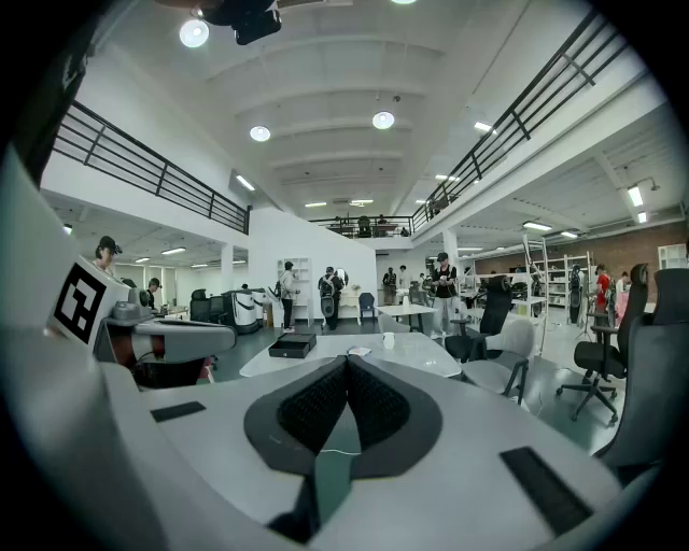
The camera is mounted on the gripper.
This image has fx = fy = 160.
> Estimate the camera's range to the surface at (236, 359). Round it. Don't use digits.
two hundred nineteen centimetres
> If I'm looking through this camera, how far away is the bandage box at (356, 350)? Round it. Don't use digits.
one hundred two centimetres
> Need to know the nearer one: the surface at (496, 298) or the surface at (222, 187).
the surface at (496, 298)
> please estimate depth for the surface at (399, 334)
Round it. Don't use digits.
one hundred twenty-seven centimetres
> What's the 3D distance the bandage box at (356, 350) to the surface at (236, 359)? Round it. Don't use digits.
two hundred forty centimetres
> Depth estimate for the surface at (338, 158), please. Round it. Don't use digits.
five hundred eighty-five centimetres
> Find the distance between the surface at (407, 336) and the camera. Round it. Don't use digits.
one hundred twenty centimetres
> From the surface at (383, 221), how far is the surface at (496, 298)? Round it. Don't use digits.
five hundred eighty-nine centimetres
